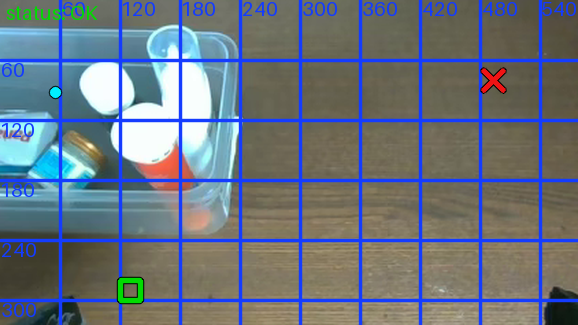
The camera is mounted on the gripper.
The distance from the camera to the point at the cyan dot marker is 15.3 in.
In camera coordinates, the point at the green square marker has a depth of 13.5 in.
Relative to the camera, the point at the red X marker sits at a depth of 16.9 in.
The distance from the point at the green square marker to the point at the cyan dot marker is 7.3 in.
